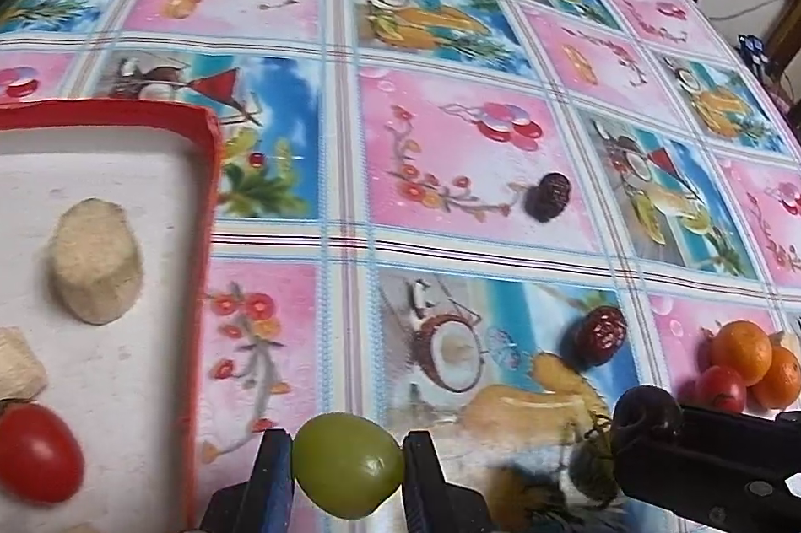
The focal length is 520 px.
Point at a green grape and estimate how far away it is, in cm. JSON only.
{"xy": [345, 461], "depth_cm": 11.1}
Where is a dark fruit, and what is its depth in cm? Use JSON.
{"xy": [598, 336], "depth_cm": 19.9}
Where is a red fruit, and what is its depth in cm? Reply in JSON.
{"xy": [721, 389], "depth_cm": 19.0}
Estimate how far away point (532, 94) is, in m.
0.30
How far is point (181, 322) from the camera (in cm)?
18.5
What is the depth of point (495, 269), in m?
0.23
